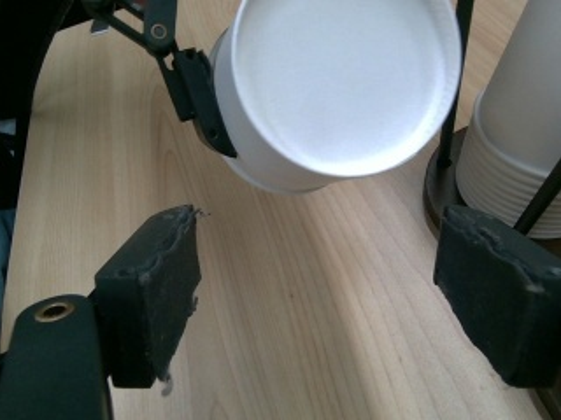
1. Estimate the distance between the camera and pixel (55, 266).
Around 0.258 m
2. Is pixel (132, 286) less than 0.16 m out from the lens?
Yes
3. I'd like to know which is nearer the camera: pixel (388, 44) or pixel (30, 289).
Pixel (388, 44)
4. In three-dimensional space, how far apart are pixel (132, 286) and pixel (55, 266)?
Around 0.232 m
5. Let me know how far beyond pixel (484, 319) pixel (470, 76) sits along the viewing direction.
Around 0.206 m
6. Depth of pixel (120, 280) from the viewer?
Around 0.065 m
7. Pixel (120, 280) from pixel (470, 76), distance?
Around 0.299 m
